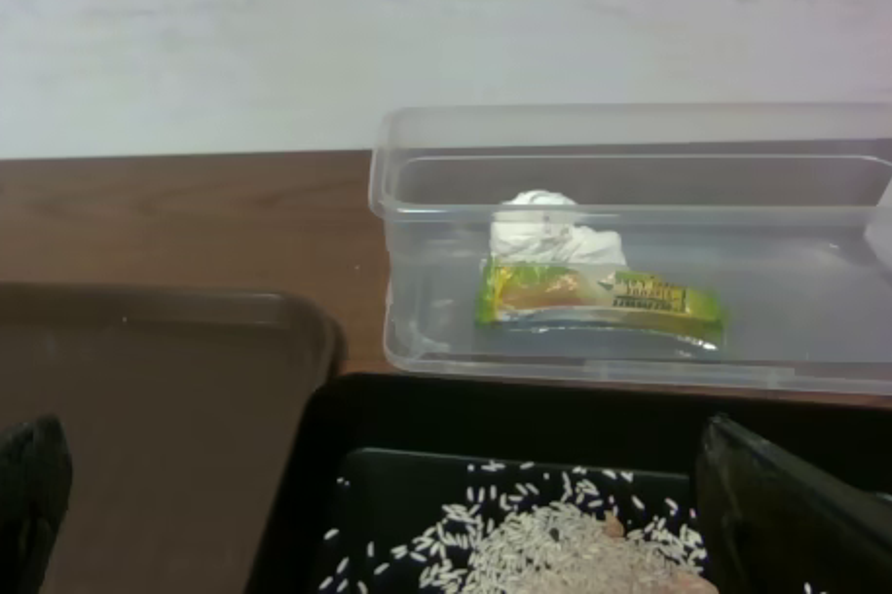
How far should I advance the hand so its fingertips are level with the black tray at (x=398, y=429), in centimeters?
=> 16.3 centimeters
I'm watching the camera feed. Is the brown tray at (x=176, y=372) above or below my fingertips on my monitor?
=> Above
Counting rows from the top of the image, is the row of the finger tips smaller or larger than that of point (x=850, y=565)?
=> Smaller
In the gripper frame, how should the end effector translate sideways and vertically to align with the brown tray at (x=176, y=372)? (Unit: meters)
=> Left: 0.113 meters / down: 0.146 meters
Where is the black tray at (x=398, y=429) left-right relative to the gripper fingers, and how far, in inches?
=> Right: 0.4 inches
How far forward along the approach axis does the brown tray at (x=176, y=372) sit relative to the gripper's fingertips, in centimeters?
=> 22.2 centimeters
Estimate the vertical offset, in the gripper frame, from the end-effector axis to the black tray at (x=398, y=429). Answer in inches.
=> Down: 5.3 inches
